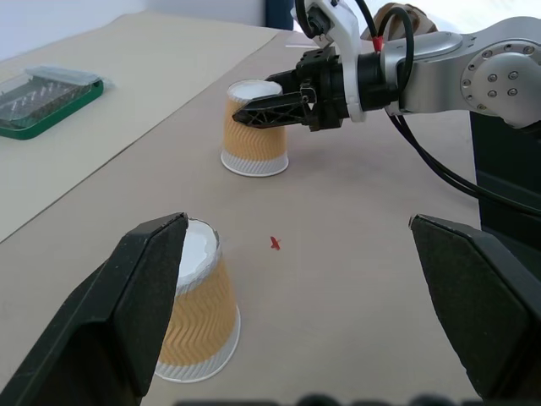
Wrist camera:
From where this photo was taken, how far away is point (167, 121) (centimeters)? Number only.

43.3

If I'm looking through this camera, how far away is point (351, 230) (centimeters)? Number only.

29.7

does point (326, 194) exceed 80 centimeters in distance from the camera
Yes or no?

No

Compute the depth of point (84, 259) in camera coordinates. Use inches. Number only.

10.5

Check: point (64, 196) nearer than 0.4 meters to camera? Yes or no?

Yes

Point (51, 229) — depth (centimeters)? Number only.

28.8

